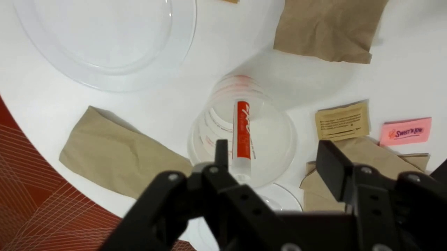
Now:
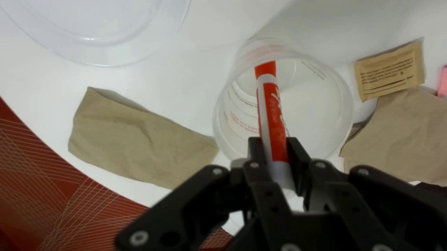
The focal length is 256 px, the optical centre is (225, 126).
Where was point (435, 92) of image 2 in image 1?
[378, 142]
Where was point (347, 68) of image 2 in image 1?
[309, 115]
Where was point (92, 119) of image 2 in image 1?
[88, 134]
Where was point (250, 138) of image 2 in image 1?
moved
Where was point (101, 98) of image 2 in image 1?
[99, 117]
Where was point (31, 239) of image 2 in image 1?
out of view
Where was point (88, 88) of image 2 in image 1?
[89, 106]
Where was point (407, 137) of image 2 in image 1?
hidden
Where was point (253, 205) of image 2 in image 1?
on the gripper
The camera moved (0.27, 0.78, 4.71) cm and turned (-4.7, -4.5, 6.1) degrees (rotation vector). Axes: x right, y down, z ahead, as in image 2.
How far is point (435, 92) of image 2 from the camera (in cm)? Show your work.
Same point in image 1: (378, 142)
Lens distortion: small
With the camera's turn undone = (378, 142) rotated by (4.7, 4.5, -6.1) degrees = (407, 103)
Disparity in x = 407 − 435 = -28 px
Pixels from centre = 407 − 225 = 182 px
Depth = (focal length × move right − pixels from centre × move ahead) / disparity = (256 × 0.27 − 182 × 4.71) / (-28) = (69.12 − 857.22) / (-28) = -788.1 / (-28) = 28.1 cm
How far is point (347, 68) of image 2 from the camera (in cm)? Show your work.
Same point in image 1: (309, 115)
Lens distortion: small
With the camera's turn undone = (309, 115) rotated by (4.7, 4.5, -6.1) degrees = (330, 83)
Disparity in x = 330 − 347 = -17 px
Pixels from centre = 330 − 225 = 105 px
Depth = (focal length × move right − pixels from centre × move ahead) / disparity = (256 × 0.27 − 105 × 4.71) / (-17) = (69.12 − 494.55) / (-17) = -425.43 / (-17) = 25.0 cm
